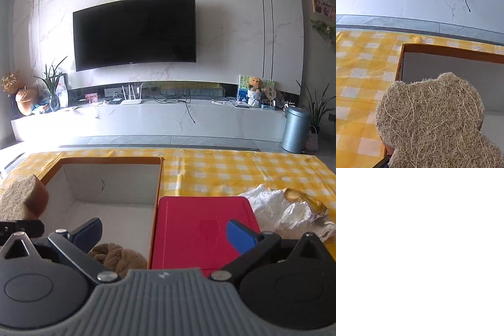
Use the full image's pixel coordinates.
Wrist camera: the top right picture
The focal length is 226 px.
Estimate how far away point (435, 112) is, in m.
0.135
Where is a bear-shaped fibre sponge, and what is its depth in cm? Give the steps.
Pixel: (439, 146)
Opposite edges: (390, 163), (493, 143)
Size in pixels = sqrt((493 - 390)**2 + (163 - 143)**2) = 105 px
Actual size ~ 5.9 cm
Depth = focal length * actual size / size in pixels = 226 * 5.9 / 105 = 12.7 cm
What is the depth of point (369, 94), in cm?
36.2
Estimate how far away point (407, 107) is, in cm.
13.7
